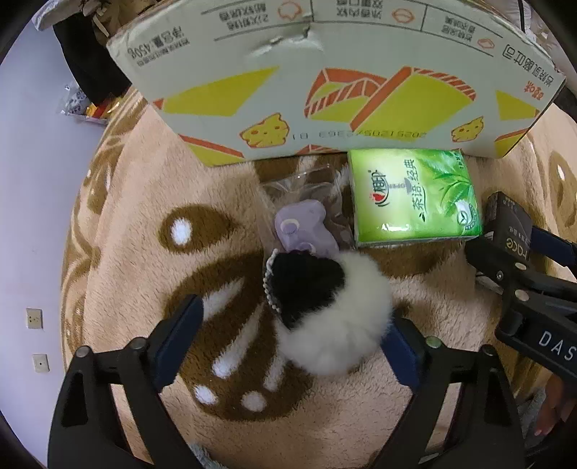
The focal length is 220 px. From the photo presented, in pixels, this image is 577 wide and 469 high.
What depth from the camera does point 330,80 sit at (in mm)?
76

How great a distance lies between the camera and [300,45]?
0.06m

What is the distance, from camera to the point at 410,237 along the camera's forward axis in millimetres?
98

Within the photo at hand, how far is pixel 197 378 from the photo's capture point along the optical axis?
120mm

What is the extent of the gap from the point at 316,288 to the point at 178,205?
0.11m

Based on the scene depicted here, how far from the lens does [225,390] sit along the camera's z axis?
11.7 centimetres

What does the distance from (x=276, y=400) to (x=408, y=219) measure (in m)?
0.13

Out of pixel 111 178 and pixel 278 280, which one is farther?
pixel 111 178

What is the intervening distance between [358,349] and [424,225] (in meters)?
0.07

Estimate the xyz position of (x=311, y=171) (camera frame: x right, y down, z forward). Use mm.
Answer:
(17, -40, 138)

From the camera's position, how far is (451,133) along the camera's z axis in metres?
0.10

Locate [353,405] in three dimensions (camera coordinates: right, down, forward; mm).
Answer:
(42, 107, 105)

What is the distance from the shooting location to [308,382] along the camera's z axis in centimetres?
11.5

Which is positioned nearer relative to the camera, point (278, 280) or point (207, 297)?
point (278, 280)

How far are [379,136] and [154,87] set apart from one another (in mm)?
120

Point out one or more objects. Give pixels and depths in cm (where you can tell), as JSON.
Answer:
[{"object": "printed cardboard box", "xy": [325, 83], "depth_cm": 7.8}, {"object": "green tissue pack", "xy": [415, 197], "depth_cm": 9.7}, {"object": "beige plush rug", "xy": [126, 224], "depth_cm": 15.5}, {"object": "black-and-white fluffy pom-pom", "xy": [325, 310], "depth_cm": 7.9}, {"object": "clear bag", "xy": [307, 227]}]

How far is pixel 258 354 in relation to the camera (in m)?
0.12

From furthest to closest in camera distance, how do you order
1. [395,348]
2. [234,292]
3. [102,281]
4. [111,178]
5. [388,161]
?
[111,178] → [102,281] → [234,292] → [388,161] → [395,348]
